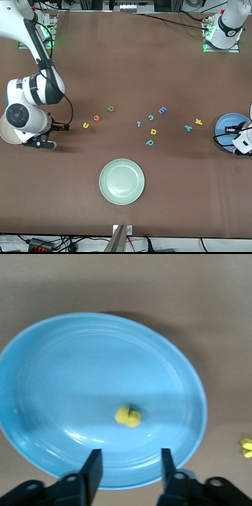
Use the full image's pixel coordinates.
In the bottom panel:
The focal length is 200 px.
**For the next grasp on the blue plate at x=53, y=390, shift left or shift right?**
left

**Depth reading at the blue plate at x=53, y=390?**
19.7 centimeters

